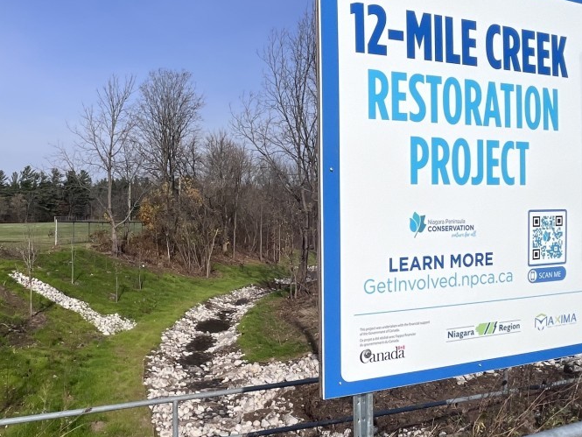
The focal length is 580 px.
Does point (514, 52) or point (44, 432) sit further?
point (44, 432)

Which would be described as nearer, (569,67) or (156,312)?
(569,67)

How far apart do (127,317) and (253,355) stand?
656cm

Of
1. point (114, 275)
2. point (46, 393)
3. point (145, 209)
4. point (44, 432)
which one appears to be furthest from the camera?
point (145, 209)

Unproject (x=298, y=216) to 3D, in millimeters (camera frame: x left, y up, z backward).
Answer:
(-222, 69, -21983)

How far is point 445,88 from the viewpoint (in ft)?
7.01

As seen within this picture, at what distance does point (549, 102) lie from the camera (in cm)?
248

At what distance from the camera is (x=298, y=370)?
12255 mm

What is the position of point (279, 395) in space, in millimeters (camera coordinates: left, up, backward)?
(248, -3265, -10694)

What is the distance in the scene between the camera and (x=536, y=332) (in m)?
2.40

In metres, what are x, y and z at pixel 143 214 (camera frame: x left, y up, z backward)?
(8.33, 0.19, -31.44)

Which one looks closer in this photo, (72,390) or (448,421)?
(448,421)

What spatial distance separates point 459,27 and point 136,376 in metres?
11.6

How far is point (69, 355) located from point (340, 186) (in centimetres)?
1314

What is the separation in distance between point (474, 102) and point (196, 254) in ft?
97.8

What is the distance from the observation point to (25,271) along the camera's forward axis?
1898 centimetres

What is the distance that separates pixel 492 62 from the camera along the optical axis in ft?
7.54

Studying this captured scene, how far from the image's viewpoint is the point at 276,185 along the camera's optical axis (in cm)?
2794

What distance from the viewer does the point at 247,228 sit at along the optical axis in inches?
1538

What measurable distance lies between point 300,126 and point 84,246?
13.8 metres

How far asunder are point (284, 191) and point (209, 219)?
10.8m

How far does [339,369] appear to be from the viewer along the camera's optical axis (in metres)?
1.84

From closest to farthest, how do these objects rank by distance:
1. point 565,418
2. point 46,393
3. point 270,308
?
point 565,418 < point 46,393 < point 270,308
